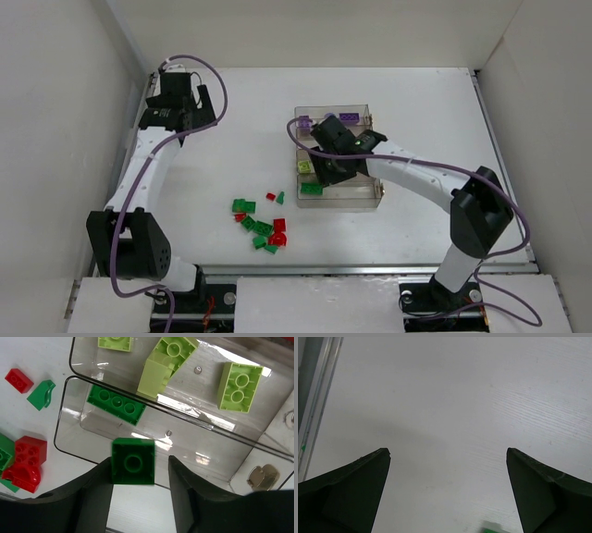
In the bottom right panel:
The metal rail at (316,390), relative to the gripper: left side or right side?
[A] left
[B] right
A
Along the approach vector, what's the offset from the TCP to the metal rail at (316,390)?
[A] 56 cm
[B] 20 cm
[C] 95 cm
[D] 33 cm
B
